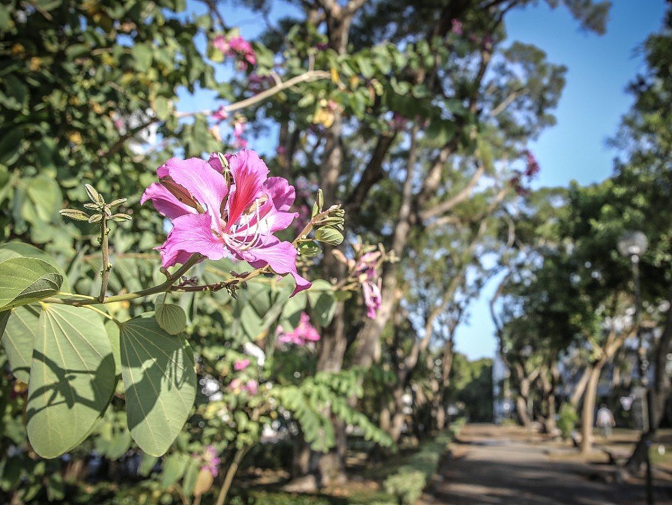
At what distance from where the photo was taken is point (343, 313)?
6.88m

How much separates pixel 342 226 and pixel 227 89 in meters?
2.25

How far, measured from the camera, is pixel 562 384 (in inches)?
1352

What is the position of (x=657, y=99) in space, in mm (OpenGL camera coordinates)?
(5560, 2644, -9160)

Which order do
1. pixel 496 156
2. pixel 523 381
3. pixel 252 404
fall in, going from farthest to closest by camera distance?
1. pixel 523 381
2. pixel 496 156
3. pixel 252 404

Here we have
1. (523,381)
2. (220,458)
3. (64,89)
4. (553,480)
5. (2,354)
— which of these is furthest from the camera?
(523,381)

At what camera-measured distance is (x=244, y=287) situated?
1.13 metres

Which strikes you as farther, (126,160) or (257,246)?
(126,160)

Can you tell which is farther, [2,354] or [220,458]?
[220,458]

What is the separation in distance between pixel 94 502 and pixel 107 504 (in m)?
0.42

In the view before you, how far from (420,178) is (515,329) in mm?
8576

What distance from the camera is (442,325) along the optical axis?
21680 millimetres

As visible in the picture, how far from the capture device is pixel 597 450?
17509 millimetres

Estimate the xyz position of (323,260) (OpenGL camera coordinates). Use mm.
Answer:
(-146, -94, -6435)

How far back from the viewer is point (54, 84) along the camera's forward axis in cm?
219

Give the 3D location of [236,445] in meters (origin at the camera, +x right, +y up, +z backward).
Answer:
(-0.76, -1.49, -4.17)

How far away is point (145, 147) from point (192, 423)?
2.30 meters

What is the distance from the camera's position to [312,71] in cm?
251

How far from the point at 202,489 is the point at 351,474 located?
8.91m

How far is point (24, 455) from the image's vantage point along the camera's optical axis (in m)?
2.83

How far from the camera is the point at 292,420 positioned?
270 inches

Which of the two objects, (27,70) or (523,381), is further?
(523,381)

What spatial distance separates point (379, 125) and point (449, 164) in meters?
13.3
